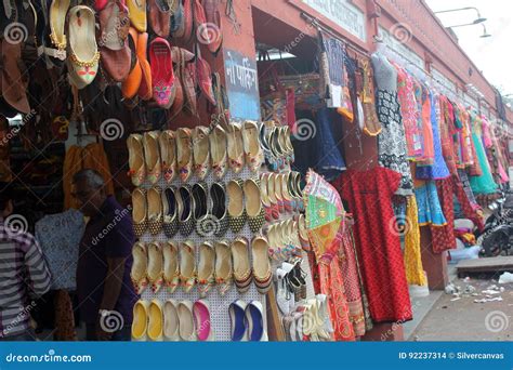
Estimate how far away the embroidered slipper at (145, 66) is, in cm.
249.2
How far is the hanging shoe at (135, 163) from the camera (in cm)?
295.5
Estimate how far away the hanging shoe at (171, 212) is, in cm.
290.2
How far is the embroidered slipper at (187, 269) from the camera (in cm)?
284.2
